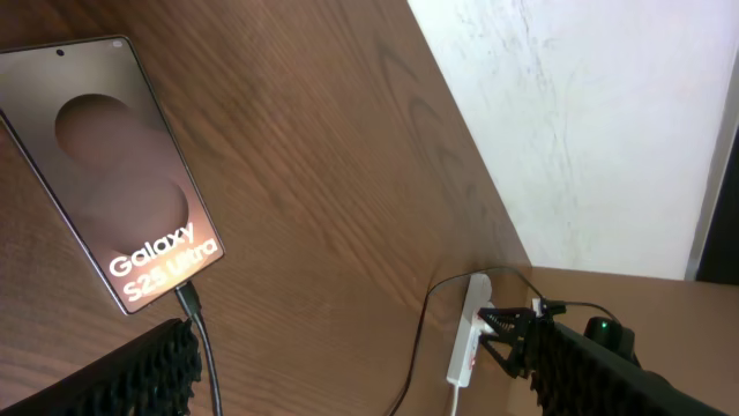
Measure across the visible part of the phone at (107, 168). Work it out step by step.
Actual span ≈ 16.0 cm
Endpoints: (50, 45), (165, 292)
Span in the image = √((165 − 50)² + (292 − 45)²) = 272 px
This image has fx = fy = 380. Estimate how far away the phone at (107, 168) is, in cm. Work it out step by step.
Depth = focal length × actual span / span in the image = 380 × 16.0 / 272 = 22.4 cm
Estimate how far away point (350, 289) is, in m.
0.435
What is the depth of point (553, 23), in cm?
47.4
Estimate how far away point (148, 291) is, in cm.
24.8
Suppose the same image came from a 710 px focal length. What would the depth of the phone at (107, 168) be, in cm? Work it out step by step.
Depth = focal length × actual span / span in the image = 710 × 16.0 / 272 = 41.8 cm
